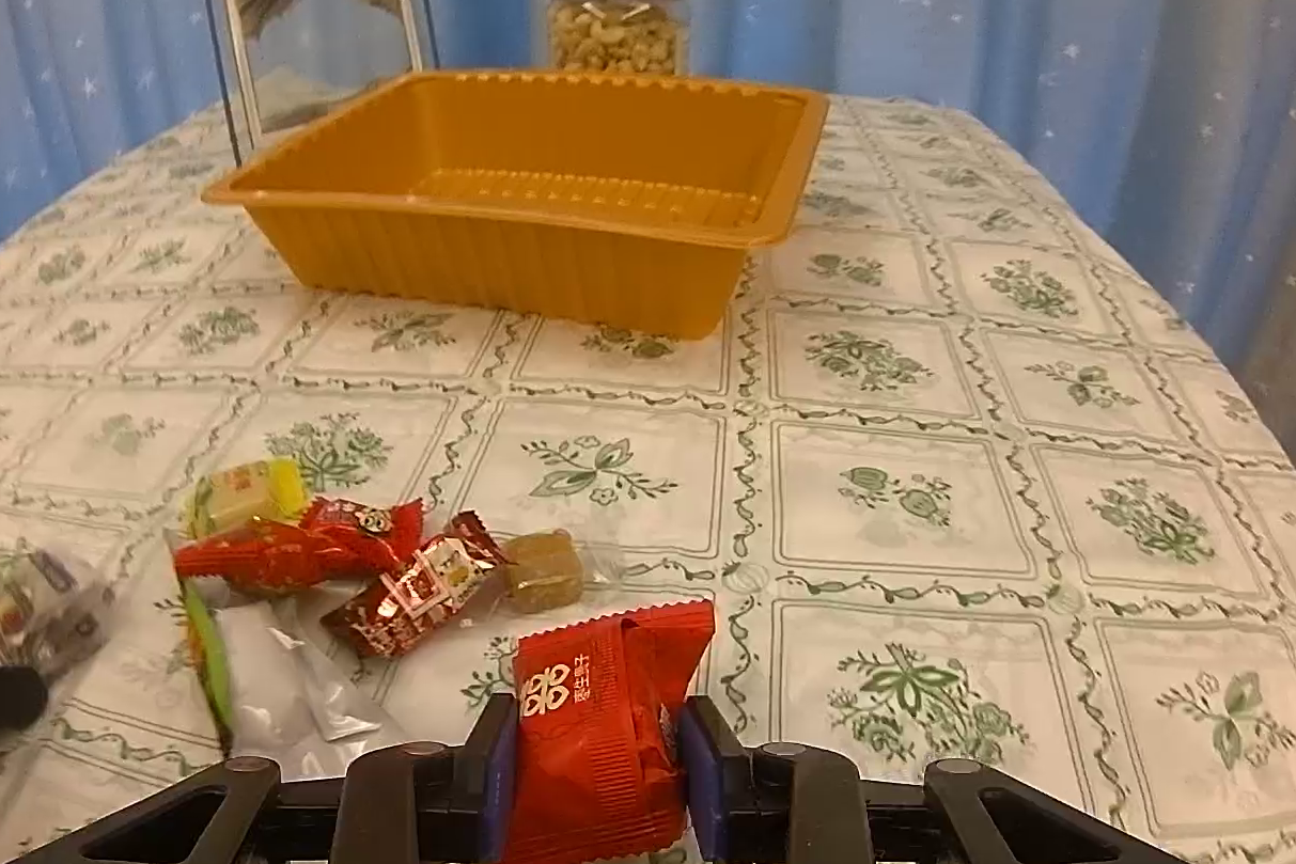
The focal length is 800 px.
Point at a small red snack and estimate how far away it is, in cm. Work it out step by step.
Pixel: (396, 611)
Edges: (350, 644), (491, 538)
Size in the image = √((491 - 350)² + (644 - 538)²) = 176 px
Actual size ≈ 4.9 cm
Distance from the camera = focal length · actual size / size in the image = 800 · 4.9 / 176 = 22.3 cm
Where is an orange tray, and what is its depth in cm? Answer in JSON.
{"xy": [443, 176], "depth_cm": 47.9}
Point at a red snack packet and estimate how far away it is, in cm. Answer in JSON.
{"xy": [598, 789], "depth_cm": 11.9}
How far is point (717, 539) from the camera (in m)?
0.241
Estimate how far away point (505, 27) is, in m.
0.757
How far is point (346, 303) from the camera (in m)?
0.366
